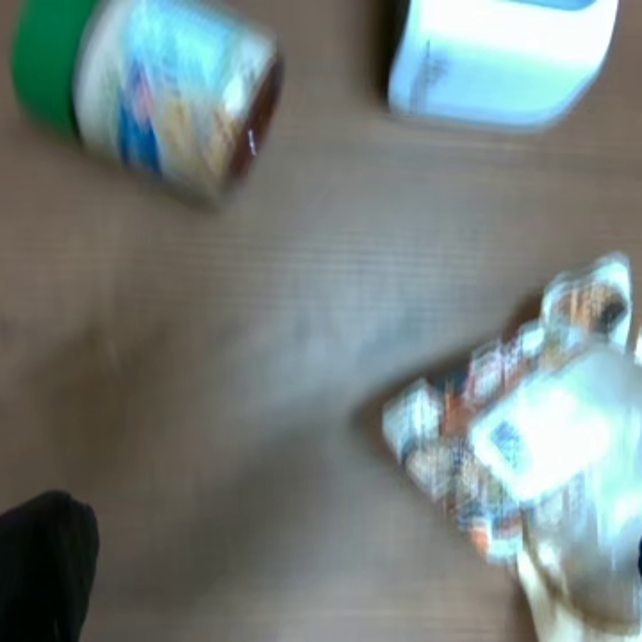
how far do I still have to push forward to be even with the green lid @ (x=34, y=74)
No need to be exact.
Approximately 16 cm
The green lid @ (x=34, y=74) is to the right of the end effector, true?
No
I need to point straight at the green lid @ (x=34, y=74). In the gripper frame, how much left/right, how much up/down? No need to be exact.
Left: 12 cm; up: 6 cm
